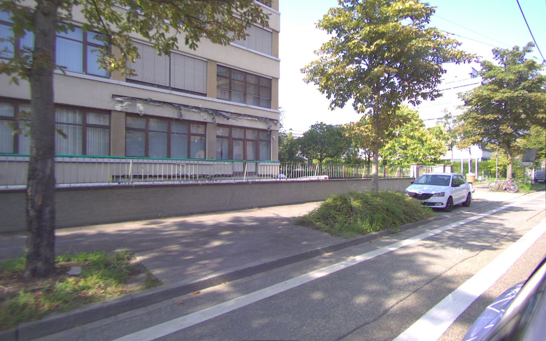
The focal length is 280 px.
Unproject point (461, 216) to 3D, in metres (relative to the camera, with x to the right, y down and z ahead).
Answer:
(6.36, 1.58, 9.33)

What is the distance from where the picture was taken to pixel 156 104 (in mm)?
17095

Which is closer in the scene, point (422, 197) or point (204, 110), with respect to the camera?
point (422, 197)

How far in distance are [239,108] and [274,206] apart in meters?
11.9

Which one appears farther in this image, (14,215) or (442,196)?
(442,196)

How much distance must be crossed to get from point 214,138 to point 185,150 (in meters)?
2.12

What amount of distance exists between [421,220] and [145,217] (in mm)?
8096

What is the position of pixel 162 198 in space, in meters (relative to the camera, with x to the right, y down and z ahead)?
(-3.18, 0.90, 8.41)

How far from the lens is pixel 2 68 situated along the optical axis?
347 centimetres

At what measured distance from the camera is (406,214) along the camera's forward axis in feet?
27.0

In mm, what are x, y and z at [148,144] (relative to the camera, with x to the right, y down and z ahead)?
(-7427, -1348, 17267)

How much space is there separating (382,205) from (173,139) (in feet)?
47.2

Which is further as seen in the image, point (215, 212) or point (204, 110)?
point (204, 110)

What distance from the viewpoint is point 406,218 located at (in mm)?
8143

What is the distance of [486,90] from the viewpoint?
18939 millimetres

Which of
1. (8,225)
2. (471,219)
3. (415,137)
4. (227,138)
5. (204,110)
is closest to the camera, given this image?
(8,225)

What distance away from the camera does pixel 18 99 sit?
13261 mm

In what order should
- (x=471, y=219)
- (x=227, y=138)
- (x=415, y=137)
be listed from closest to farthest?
1. (x=471, y=219)
2. (x=227, y=138)
3. (x=415, y=137)

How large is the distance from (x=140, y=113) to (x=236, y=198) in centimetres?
1005

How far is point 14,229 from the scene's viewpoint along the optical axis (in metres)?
6.31

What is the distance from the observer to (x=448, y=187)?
1094cm

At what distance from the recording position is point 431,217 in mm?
8981

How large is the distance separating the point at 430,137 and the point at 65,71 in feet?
95.2
